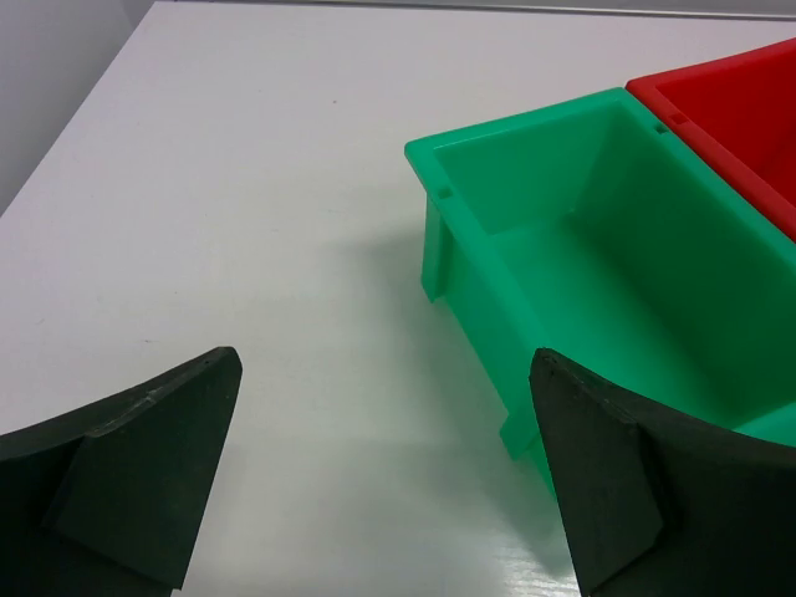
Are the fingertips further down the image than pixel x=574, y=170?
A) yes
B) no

A

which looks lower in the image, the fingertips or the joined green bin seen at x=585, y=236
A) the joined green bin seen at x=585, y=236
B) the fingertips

B

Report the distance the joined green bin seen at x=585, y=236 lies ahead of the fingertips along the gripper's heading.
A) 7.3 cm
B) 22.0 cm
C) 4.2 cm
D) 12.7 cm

D

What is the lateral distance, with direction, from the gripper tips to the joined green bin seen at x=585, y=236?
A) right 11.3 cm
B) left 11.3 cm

A

